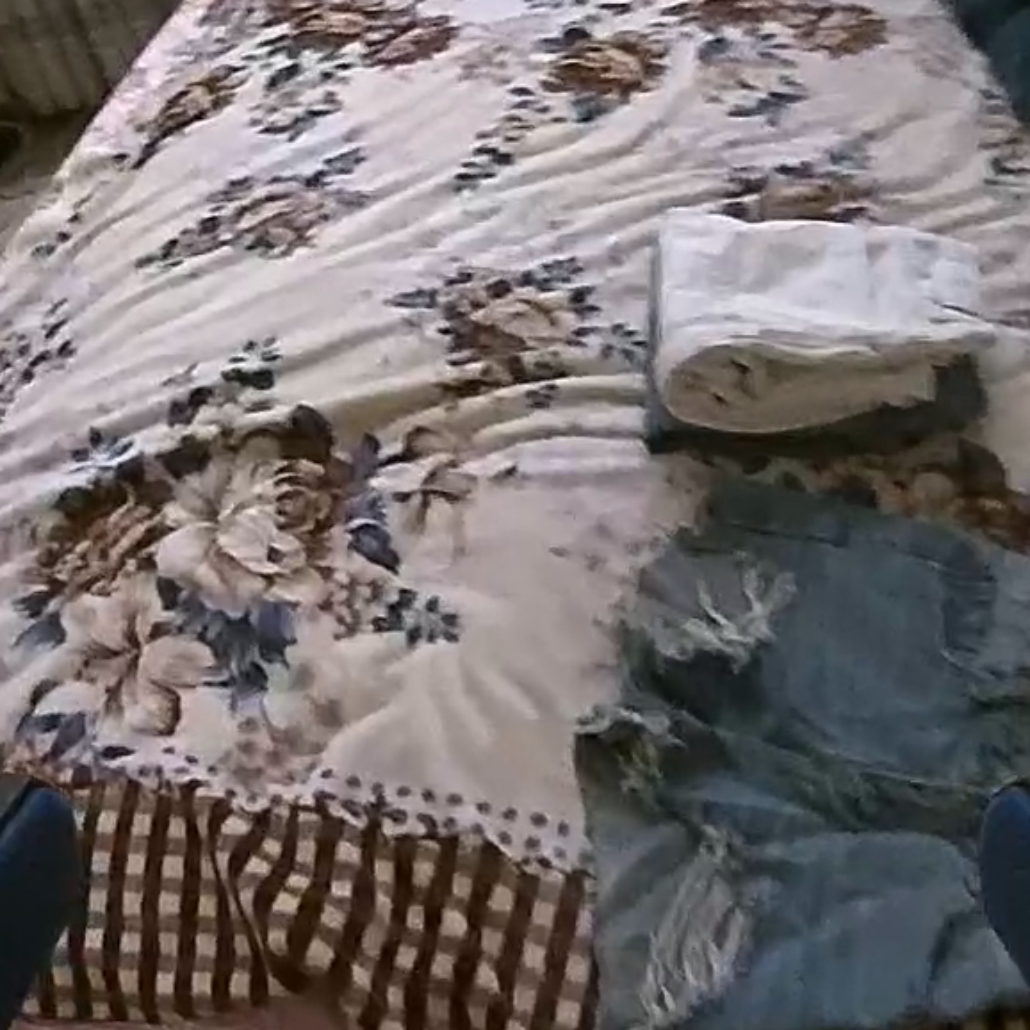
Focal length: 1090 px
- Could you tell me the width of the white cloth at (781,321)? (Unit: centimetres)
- Roughly 28.2 centimetres.
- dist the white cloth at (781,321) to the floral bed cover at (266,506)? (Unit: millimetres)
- 462 millimetres or so.
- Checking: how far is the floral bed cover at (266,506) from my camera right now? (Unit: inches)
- I'd say 36.5 inches.
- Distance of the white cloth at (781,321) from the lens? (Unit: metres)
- About 0.853 metres from the camera.
